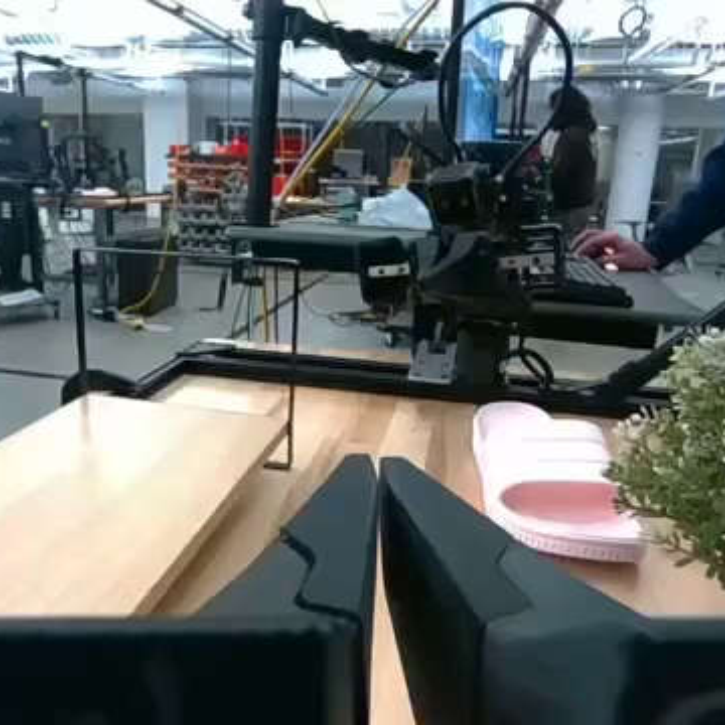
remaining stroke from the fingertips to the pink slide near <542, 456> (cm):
33.8
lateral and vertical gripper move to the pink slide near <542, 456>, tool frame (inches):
right 6.1; down 6.8
